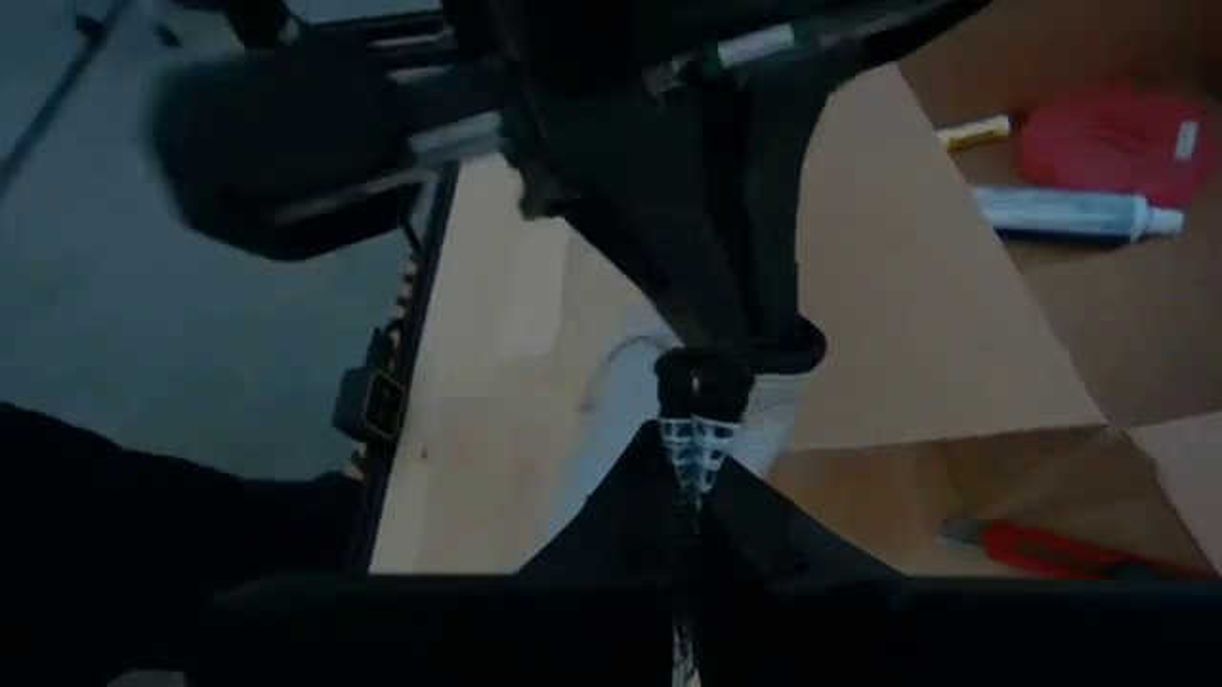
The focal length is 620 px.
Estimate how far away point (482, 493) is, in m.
0.455
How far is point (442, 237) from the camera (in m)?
0.578
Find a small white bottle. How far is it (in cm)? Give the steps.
Position in the image: (1033, 212)
Edge pixels: (1077, 238), (1079, 191)
Size in the image = √((1079 - 1077)² + (238 - 191)²) = 47 px
True size ≈ 3.4 cm
Distance = focal length × true size / size in the image = 620 × 3.4 / 47 = 44.9 cm
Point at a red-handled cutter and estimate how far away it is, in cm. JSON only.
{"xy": [1037, 552], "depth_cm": 37.5}
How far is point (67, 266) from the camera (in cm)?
172.9
